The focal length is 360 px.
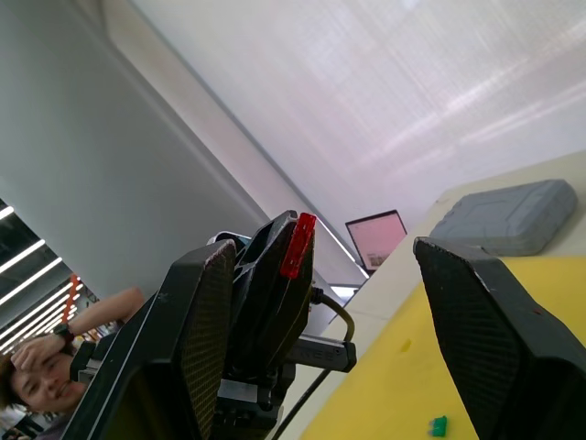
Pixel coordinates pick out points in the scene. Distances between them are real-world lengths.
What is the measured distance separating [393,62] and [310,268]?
91.8 centimetres

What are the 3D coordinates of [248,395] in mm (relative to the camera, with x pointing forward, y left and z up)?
(151, 19, -71)

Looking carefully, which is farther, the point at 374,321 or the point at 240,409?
the point at 374,321

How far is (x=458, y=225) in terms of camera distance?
0.649 m

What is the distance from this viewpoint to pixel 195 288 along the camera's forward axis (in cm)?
7.0

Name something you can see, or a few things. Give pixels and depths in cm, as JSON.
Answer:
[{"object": "grey case", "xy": [508, 217], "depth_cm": 55.5}, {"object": "red fuse", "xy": [298, 244], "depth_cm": 12.4}]

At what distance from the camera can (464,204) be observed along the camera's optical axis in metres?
0.691

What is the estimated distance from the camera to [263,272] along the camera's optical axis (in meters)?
0.130

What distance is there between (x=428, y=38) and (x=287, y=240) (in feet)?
2.786

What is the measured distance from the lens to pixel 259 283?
0.132 meters

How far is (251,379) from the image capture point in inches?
6.03

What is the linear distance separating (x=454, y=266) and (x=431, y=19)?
85.6 centimetres

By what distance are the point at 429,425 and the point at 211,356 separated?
0.369 metres

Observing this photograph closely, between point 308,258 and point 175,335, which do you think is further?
point 308,258

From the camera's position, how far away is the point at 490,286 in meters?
0.070

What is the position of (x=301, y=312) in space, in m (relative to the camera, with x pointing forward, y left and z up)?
(0.136, -0.002, -0.033)

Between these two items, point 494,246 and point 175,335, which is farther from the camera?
point 494,246

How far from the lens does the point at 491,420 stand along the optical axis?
0.069m
